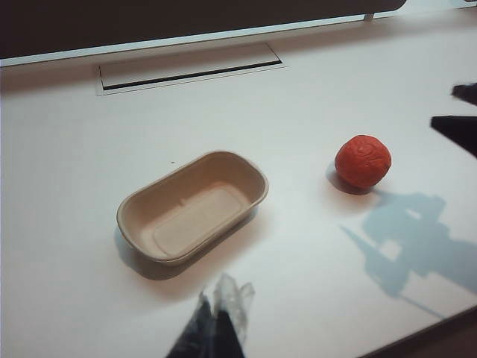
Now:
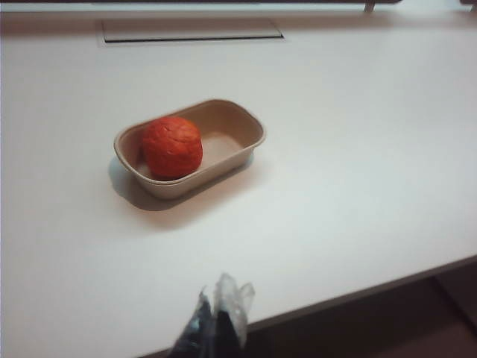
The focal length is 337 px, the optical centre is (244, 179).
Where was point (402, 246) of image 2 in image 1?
[416, 297]
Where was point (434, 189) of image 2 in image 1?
[446, 225]
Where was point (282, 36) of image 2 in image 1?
[280, 61]
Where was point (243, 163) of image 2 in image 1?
[248, 215]
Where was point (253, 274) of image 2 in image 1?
[264, 344]
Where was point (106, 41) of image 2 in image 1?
[104, 88]
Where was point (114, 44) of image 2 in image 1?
[112, 90]
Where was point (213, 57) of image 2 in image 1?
[211, 94]
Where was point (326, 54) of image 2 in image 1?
[326, 77]
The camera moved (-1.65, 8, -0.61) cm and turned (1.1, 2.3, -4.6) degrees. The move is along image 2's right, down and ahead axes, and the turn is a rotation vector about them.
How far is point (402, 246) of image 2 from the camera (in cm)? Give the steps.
In image 1: (416, 297)
Lens distortion: small
Corrected for the turn = (416, 297) rotated by (-1.1, -2.3, 4.6) degrees = (390, 315)
Shift in y = 315 − 246 = 69 px
Pixels from centre = 315 − 179 = 136 px
Depth = (focal length × move down − pixels from centre × move ahead) / shift = (337 × 8 − 136 × (-0.61)) / 69 = (2696 − (-82.96)) / 69 = 2778.96 / 69 = 40.3 cm
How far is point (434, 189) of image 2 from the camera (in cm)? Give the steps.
In image 1: (446, 225)
Lens distortion: small
Corrected for the turn = (446, 225) rotated by (-1.1, -2.3, 4.6) degrees = (424, 246)
Shift in y = 246 − 189 = 57 px
Pixels from centre = 246 − 179 = 67 px
Depth = (focal length × move down − pixels from centre × move ahead) / shift = (337 × 8 − 67 × (-0.61)) / 57 = (2696 − (-40.87)) / 57 = 2736.87 / 57 = 48.0 cm
